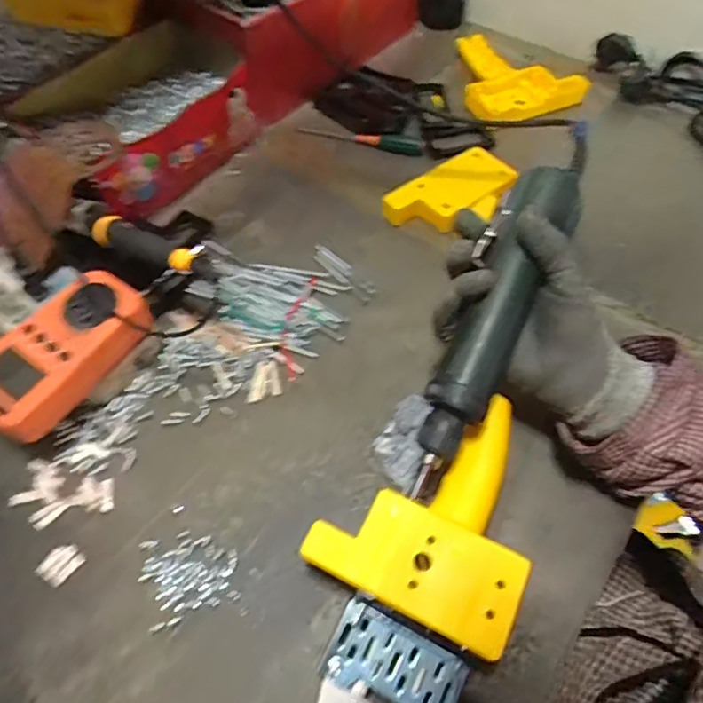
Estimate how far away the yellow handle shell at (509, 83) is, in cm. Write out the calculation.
Edges: (455, 44), (585, 97)
Real size parallel to the image plane ≈ 16.5 cm
Size in pixels = √((585 - 455)² + (97 - 44)²) = 140 px
Focal length ≈ 530 px
Depth = focal length · real size / size in pixels = 530 · 16.5 / 140 = 62.5 cm
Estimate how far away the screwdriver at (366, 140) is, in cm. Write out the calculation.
Edges: (297, 130), (424, 148)
Real size parallel to the image plane ≈ 14.0 cm
Size in pixels = √((424 - 297)² + (148 - 130)²) = 128 px
Depth = focal length · real size / size in pixels = 530 · 14.0 / 128 = 58.0 cm
